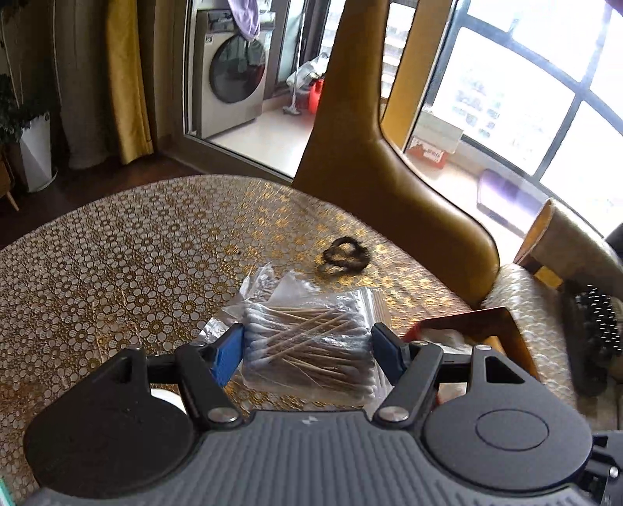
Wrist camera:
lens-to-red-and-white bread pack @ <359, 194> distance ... Not in this picture
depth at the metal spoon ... No metal spoon in view
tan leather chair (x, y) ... <370, 156>
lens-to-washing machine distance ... 144.9cm
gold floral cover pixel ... <117, 273>
